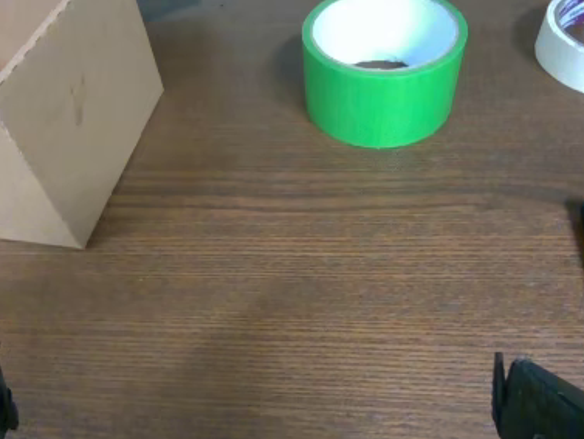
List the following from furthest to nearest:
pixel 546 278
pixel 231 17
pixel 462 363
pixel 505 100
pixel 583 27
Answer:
1. pixel 231 17
2. pixel 583 27
3. pixel 505 100
4. pixel 546 278
5. pixel 462 363

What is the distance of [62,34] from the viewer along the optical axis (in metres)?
0.220

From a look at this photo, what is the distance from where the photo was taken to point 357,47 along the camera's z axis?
33.0 cm

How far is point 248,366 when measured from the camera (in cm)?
22.1

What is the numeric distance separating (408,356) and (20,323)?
183mm

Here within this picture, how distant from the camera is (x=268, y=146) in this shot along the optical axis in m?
0.300

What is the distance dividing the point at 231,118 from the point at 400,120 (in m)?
0.106

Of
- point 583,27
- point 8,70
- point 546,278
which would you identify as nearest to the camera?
point 8,70

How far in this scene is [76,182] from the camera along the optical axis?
248 millimetres

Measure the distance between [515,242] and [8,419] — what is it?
227 mm

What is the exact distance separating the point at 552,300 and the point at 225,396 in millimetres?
149

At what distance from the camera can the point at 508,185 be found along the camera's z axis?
0.272m

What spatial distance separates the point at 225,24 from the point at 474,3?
0.188m

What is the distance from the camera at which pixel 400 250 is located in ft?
0.824

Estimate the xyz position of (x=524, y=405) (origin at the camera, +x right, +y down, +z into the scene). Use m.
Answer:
(0.040, 0.032, 0.090)

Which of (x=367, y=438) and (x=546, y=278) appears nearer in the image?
(x=367, y=438)

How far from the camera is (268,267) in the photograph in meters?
0.250

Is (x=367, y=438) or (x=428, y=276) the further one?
(x=428, y=276)

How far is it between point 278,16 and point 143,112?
144mm

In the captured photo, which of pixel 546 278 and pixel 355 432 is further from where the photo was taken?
pixel 546 278

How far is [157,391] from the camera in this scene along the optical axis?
0.216 meters

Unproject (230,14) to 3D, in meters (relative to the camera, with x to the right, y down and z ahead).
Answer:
(-0.050, -0.163, 0.392)

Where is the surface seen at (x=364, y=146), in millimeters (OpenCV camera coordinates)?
(42, -43, 295)
